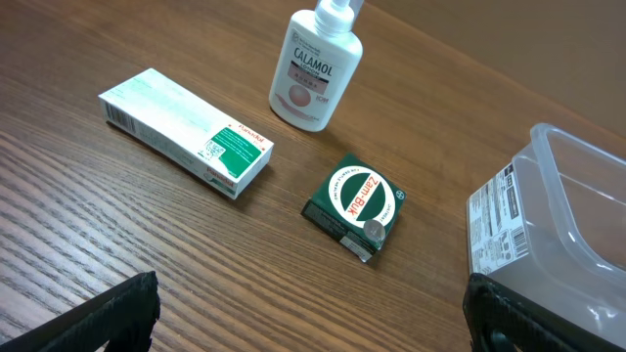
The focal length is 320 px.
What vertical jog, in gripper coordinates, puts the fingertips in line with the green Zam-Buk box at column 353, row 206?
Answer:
Down: 5.4 cm.
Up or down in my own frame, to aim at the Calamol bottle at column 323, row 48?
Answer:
Up.
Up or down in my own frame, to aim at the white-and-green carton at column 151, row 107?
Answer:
Up.
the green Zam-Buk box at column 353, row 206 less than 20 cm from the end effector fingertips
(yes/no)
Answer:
Yes.
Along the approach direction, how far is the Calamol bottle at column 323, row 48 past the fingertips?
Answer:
Around 18.7 cm.
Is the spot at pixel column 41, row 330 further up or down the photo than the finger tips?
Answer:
Down.
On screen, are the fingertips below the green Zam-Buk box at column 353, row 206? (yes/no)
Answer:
Yes.
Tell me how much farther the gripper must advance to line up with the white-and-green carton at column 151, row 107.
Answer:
Around 15.9 cm.
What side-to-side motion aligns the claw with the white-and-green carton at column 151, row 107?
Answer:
Left: 11.9 cm.
